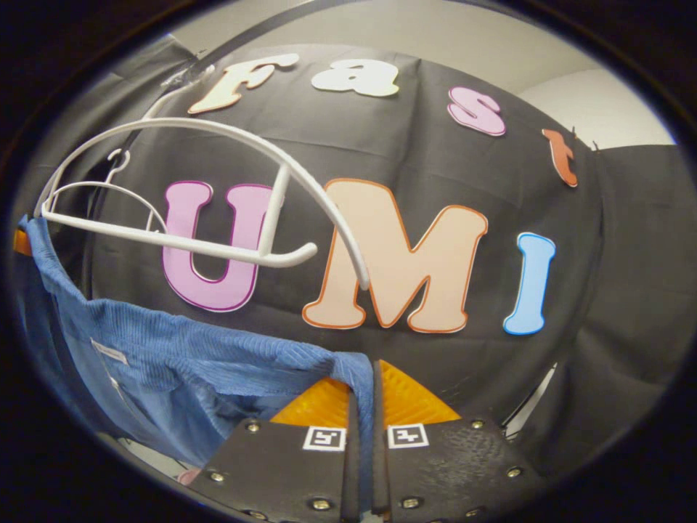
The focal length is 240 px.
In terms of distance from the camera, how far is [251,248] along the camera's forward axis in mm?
388

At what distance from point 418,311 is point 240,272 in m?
0.335

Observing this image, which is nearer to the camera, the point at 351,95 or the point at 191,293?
the point at 191,293

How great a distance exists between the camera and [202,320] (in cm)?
39.0

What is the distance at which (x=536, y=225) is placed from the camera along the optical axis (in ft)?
1.458

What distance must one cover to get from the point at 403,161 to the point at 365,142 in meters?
0.090

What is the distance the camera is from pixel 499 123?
464mm

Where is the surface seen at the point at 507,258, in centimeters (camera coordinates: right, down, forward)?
(35.5, -1.1, 43.3)

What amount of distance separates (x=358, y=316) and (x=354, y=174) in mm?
294

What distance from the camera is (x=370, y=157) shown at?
417 millimetres

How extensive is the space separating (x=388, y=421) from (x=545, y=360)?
732mm

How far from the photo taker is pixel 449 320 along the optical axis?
415 mm

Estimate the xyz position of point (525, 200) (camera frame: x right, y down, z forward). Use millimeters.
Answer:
(443, -180, 446)

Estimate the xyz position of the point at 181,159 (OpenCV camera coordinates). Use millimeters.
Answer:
(-378, -260, 372)

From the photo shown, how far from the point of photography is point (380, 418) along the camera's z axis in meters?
0.069

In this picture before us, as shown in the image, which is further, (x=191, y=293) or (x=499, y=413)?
(x=499, y=413)

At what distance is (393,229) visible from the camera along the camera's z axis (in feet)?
1.304

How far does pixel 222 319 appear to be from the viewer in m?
0.388

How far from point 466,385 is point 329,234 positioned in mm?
490

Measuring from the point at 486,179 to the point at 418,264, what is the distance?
0.975ft

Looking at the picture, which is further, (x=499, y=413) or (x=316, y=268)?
(x=499, y=413)
